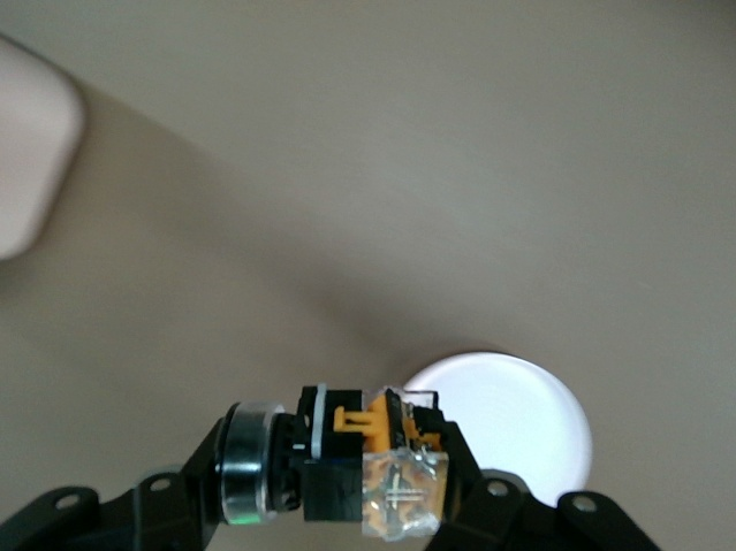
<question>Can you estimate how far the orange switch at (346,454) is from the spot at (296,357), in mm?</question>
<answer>approx 325 mm</answer>
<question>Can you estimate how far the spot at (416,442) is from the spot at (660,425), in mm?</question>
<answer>approx 400 mm</answer>
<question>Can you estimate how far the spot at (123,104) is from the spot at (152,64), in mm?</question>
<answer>approx 46 mm</answer>
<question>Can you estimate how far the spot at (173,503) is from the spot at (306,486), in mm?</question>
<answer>approx 33 mm</answer>
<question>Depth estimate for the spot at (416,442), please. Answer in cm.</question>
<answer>About 12.5 cm from the camera.</answer>
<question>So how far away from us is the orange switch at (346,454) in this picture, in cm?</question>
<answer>Close to 11.9 cm.</answer>
